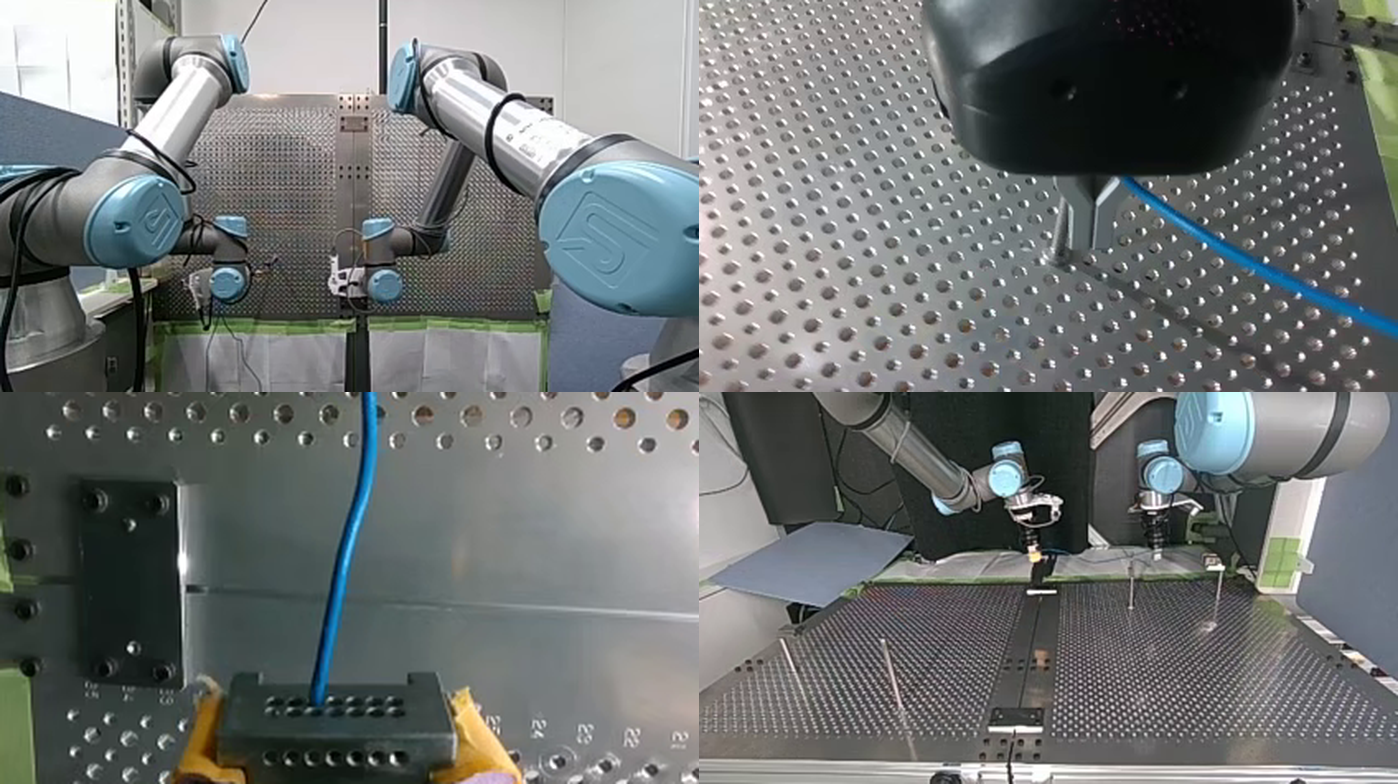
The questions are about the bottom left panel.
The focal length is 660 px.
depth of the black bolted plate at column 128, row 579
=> Around 0.315 m
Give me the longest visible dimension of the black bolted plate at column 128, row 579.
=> Around 0.099 m
